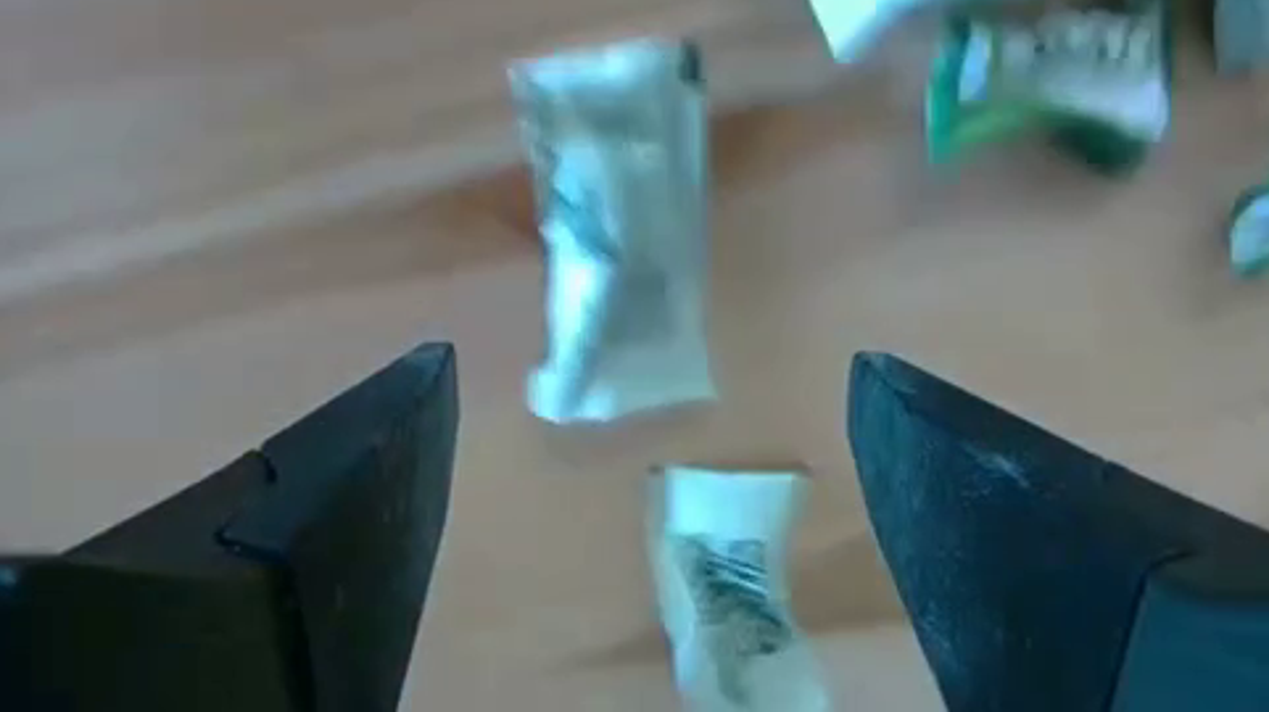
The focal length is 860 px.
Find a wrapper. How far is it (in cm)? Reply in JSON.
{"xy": [613, 117], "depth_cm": 13.1}
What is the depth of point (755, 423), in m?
0.162
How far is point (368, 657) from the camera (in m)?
0.076
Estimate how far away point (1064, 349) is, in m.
0.168
